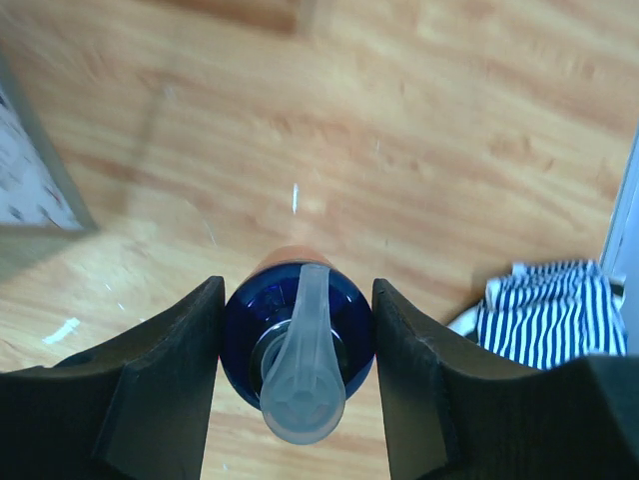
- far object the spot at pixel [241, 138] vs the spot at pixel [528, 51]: spot at pixel [528, 51]
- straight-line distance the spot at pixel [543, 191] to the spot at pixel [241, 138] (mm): 349
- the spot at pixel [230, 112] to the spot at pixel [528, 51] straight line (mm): 349
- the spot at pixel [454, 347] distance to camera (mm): 83
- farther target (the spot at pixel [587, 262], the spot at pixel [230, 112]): spot at pixel [587, 262]
